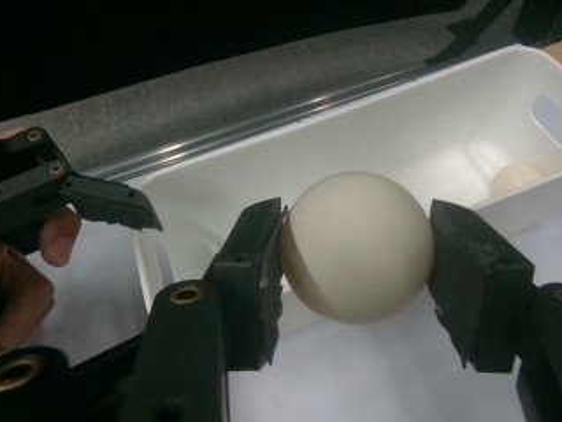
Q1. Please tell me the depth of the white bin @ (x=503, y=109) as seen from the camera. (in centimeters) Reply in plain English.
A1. The white bin @ (x=503, y=109) appears at a camera distance of 29.3 centimeters.

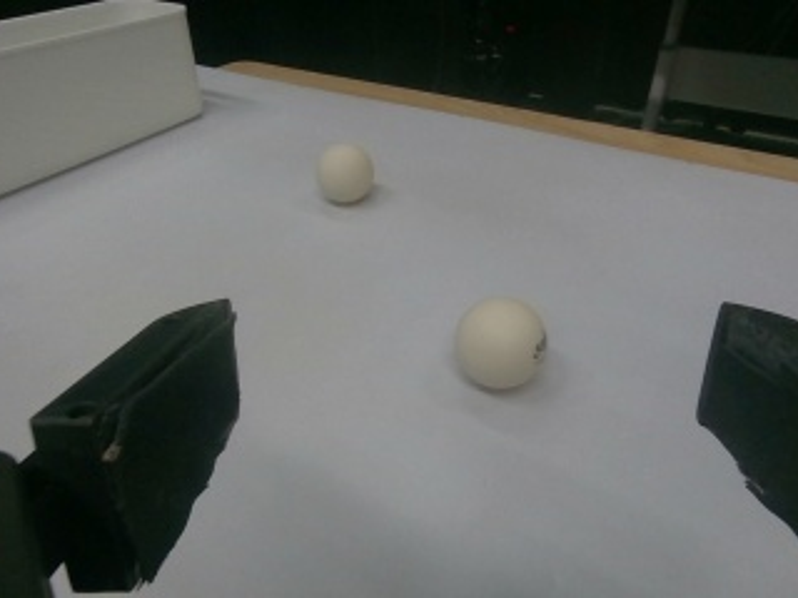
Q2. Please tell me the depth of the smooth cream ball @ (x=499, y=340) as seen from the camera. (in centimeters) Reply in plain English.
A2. The smooth cream ball @ (x=499, y=340) appears at a camera distance of 22.4 centimeters.

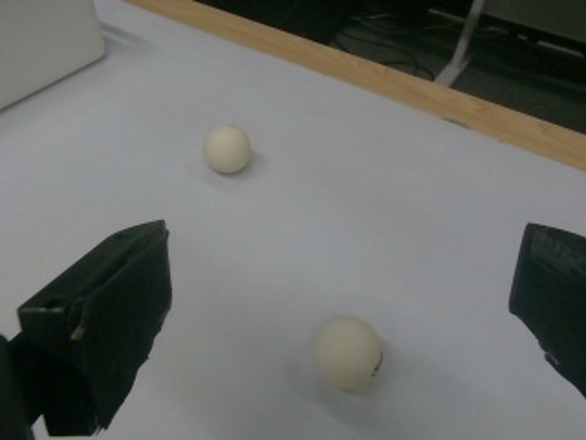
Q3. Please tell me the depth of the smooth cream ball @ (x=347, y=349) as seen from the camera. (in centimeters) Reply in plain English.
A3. The smooth cream ball @ (x=347, y=349) appears at a camera distance of 21.3 centimeters.

